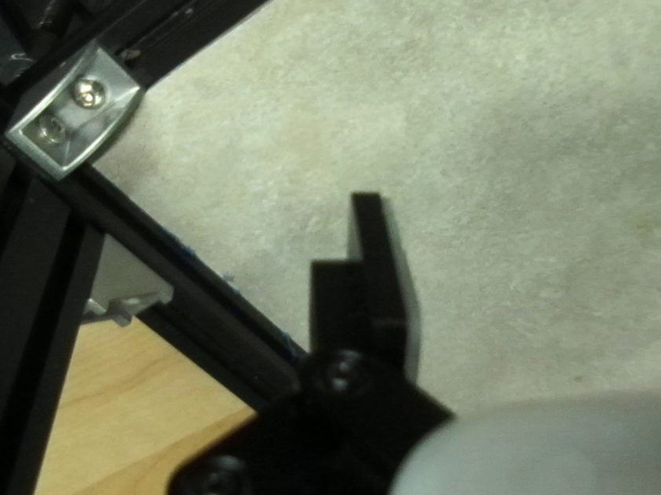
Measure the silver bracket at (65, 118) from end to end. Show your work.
Actual size ~ 3.4 cm
Endpoints: (28, 156), (119, 65)
Size in pixels = sqrt((119 - 28)**2 + (156 - 65)**2) = 129 px
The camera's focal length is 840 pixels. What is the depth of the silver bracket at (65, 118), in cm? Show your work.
Distance = focal length * actual size / size in pixels = 840 * 3.4 / 129 = 22.1 cm
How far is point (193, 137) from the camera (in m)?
0.241
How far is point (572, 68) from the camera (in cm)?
22.8
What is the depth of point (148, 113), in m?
0.236
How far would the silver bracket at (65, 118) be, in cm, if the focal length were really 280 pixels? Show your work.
Distance = focal length * actual size / size in pixels = 280 * 3.4 / 129 = 7.4 cm
